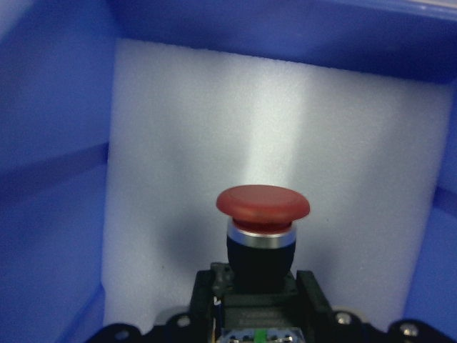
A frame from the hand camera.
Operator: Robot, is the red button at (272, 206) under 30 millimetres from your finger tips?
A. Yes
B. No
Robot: B
